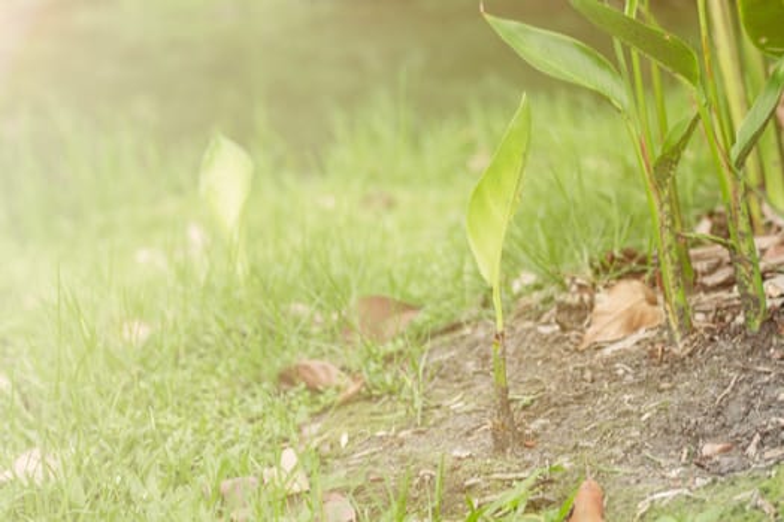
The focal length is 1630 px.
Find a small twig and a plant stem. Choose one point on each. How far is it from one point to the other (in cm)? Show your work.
Small twig: pixel (708, 239), depth ≈ 119.6 cm
Plant stem: pixel (666, 245), depth ≈ 122.4 cm
Gap across the image ≈ 2.6 cm
Depth gap = 122.4 − 119.6 = 2.8 cm
Total distance = √(gap across the image² + depth gap²) = √(2.6² + 2.8²) = 3.8 cm
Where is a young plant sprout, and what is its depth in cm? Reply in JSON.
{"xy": [490, 248], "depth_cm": 118.4}
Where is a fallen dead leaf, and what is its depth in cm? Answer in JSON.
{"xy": [623, 312], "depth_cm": 134.3}
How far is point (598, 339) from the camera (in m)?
1.343
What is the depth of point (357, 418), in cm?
136.7
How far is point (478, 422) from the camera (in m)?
1.293
